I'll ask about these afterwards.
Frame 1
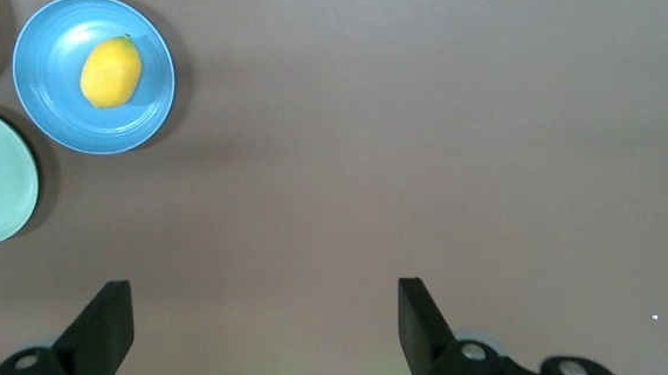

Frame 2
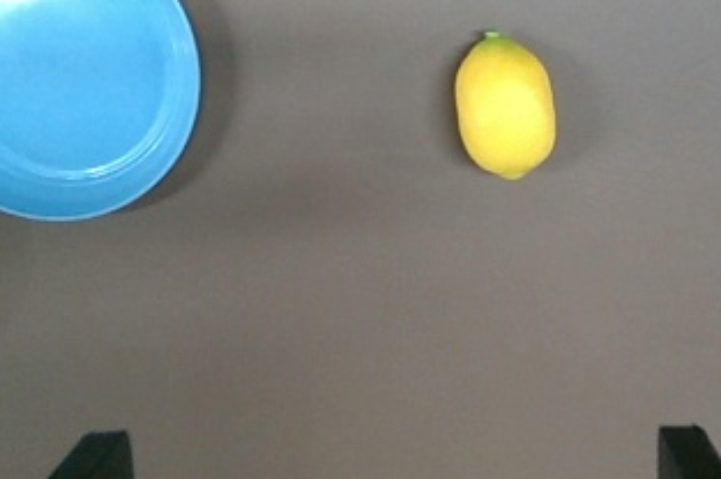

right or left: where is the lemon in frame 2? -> Right.
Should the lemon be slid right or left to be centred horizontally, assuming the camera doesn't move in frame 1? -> Right.
